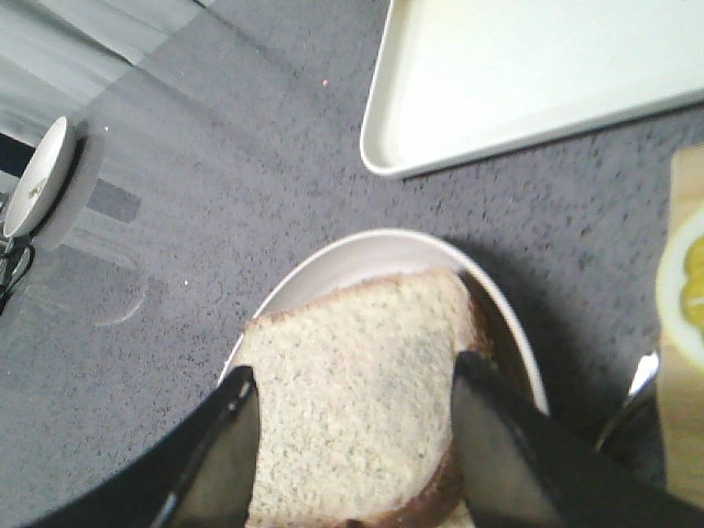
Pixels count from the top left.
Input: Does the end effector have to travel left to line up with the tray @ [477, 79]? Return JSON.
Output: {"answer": false}
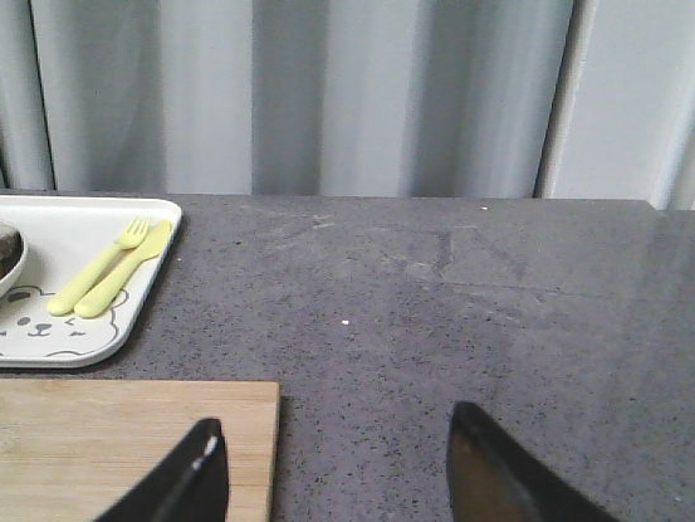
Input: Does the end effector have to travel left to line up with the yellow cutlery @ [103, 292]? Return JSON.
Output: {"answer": true}
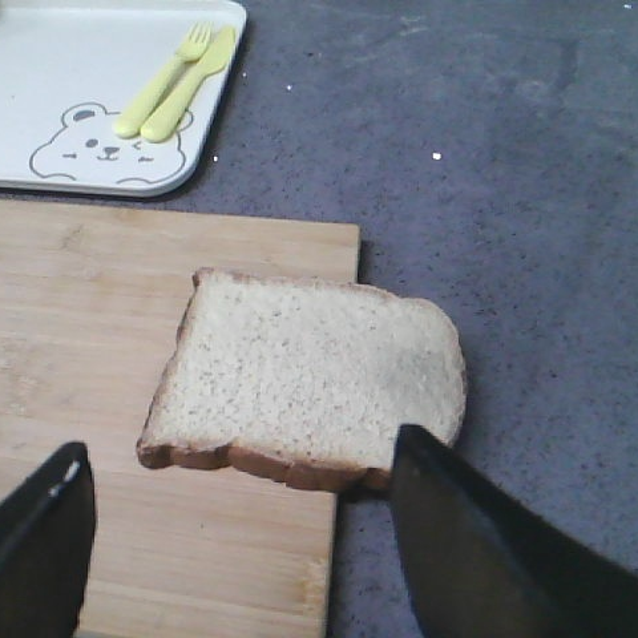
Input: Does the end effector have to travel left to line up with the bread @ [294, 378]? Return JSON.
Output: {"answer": false}
